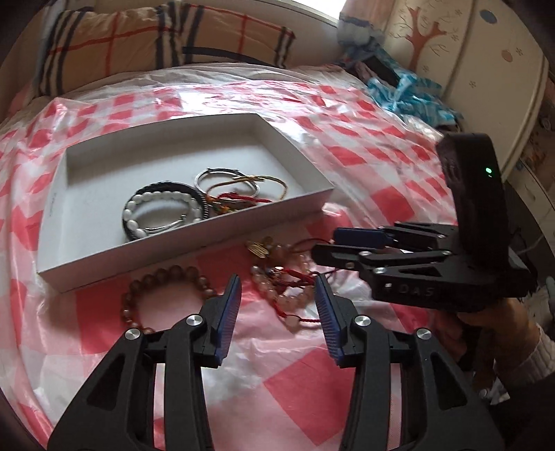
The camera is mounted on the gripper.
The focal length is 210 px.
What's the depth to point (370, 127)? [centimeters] 50.0 cm
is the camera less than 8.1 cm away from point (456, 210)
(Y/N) N
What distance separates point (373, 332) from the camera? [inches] 2.6 in
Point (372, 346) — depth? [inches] 2.4 in
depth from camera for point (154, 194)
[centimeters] 17.4 cm
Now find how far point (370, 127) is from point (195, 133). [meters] 0.462 m
